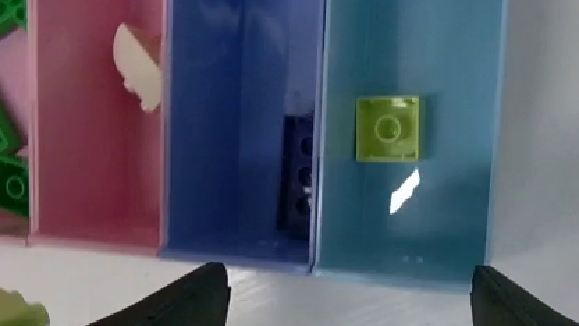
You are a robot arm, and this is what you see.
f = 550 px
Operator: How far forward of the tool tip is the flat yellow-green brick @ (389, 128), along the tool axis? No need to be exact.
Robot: ~0.12 meters
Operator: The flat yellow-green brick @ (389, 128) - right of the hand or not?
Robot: yes
